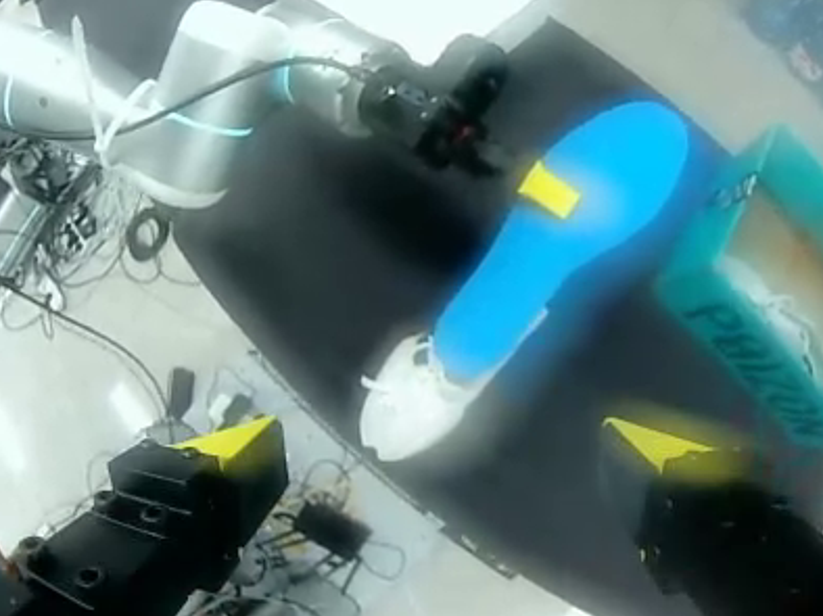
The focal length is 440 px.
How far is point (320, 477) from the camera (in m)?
1.073
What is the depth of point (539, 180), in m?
0.297
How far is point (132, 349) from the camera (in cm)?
125.0
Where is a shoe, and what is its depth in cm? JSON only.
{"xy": [412, 408], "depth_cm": 45.0}
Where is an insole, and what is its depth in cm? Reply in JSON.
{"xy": [617, 166], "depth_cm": 29.2}
